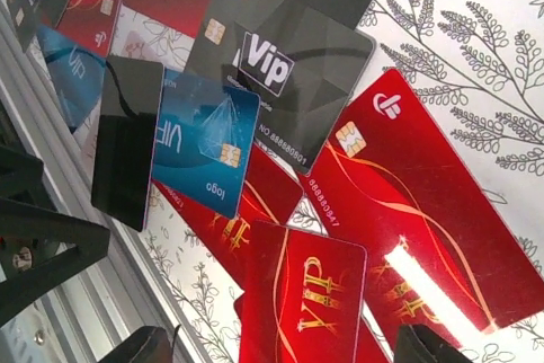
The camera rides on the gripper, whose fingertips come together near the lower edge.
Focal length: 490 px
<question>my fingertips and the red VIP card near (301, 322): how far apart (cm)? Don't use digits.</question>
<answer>nine centimetres</answer>
